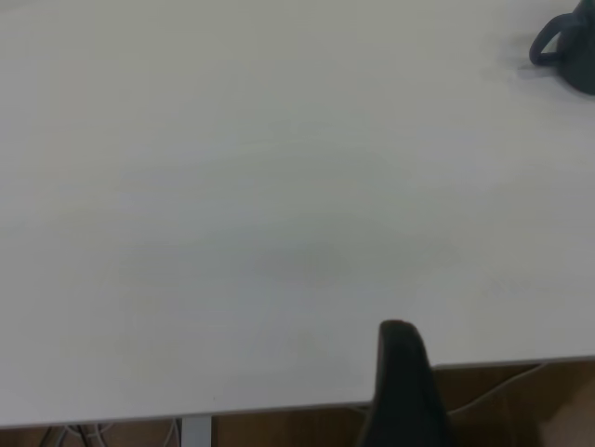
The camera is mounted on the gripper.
(1) Is the gap between the camera and pixel <221, 169> smaller than 40 in?
Solution: Yes
(2) Estimate depth: pixel <331, 419>. Give it in inches. Reply in plain English.
Solution: Somewhere near 48.3 in.
(3) Where along the depth axis is pixel <302, 404>, counting from the camera in inches? Reply in plain English.
Solution: Depth: 17.7 in.
(4) Tell me the distance from the camera to pixel <466, 99>. Give it in inches. Reply in plain English.
Solution: Depth: 22.6 in.
(5) What distance separates pixel <426, 306> from the camera in inches? Reply in plain English.
Solution: Roughly 18.9 in.
(6) How far away does pixel <8, 115> sit from the point where this was shot in inches? Reply in plain English.
Solution: Somewhere near 22.5 in.
(7) Is pixel <160, 258> nearer than 40 in to the camera or not?
Solution: Yes
(8) what is distance between pixel <331, 419> and pixel <302, 404>
Give it in inches. Reply in plain English.
Solution: About 32.4 in apart.
